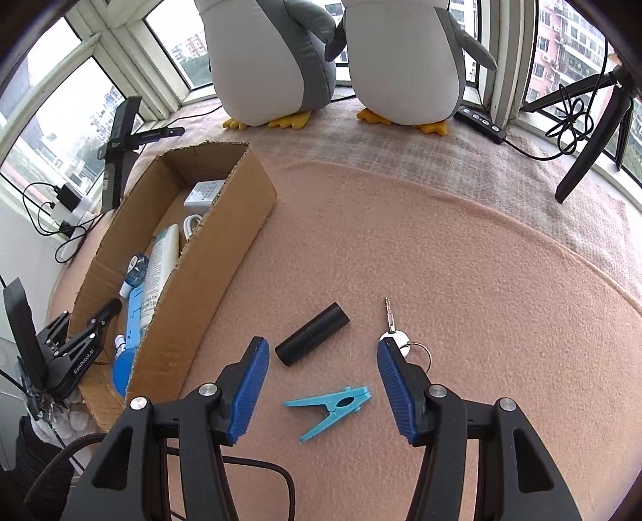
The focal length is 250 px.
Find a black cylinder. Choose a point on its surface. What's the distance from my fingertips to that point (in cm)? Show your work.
Where the fingertips would meet: at (324, 346), depth: about 12.9 cm
Black cylinder: at (313, 334), depth: about 15.6 cm
Ahead = object depth - fingertip depth = 15.6 - 12.9 = 2.7 cm
Right of the fingertips: about -0.7 cm
Down from the fingertips: about -0.1 cm
Straight-line distance = sqrt(ahead^2 + right^2 + down^2) = sqrt(2.7^2 + (-0.7)^2 + (-0.1)^2) = 2.8 cm
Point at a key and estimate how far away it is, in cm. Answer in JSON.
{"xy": [391, 321], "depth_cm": 15.7}
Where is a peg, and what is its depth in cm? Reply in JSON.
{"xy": [331, 405], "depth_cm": 13.7}
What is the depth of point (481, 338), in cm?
13.8
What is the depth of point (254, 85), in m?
0.225
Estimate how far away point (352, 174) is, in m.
0.213
